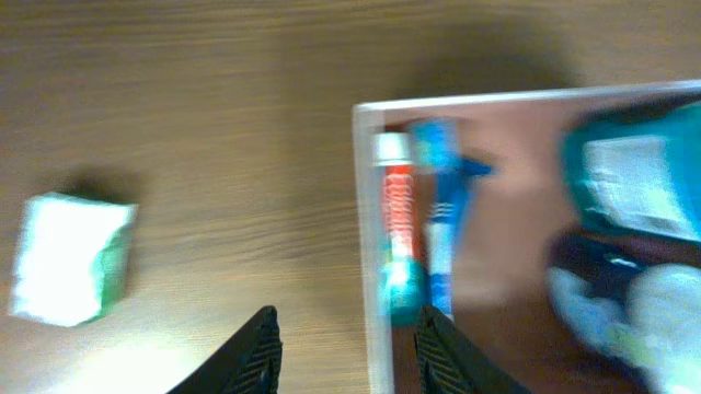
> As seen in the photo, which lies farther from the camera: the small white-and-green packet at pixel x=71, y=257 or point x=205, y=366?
small white-and-green packet at pixel x=71, y=257
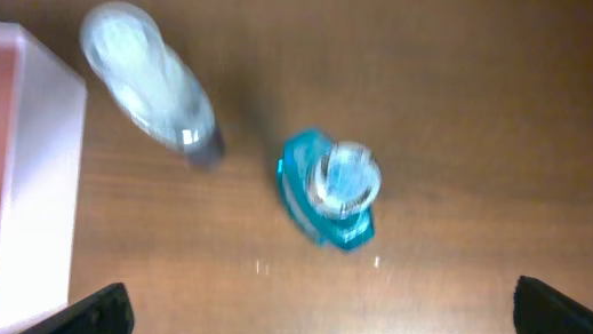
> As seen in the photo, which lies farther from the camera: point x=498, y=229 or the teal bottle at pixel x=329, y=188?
point x=498, y=229
